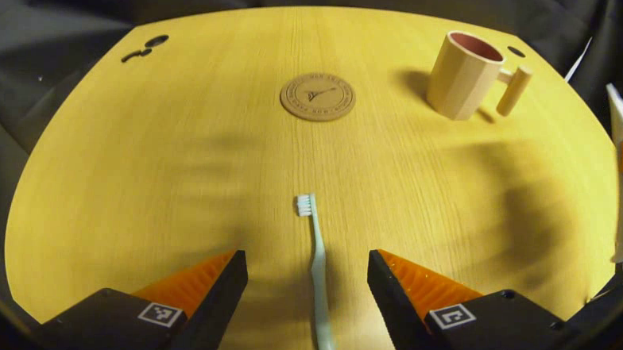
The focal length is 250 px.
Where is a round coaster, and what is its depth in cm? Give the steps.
Position in the image: (319, 99)
Edges: (280, 97), (354, 97)
Size in pixels = 354 - 280 = 74 px
Real size ≈ 9.6 cm
Distance = focal length · real size / size in pixels = 250 · 9.6 / 74 = 32.4 cm
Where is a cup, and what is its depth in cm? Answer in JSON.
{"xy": [467, 69], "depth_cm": 22.1}
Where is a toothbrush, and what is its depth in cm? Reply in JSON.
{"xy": [305, 200], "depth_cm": 21.8}
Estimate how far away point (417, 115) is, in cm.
29.9
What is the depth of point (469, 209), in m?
0.210
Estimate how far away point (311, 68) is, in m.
0.362
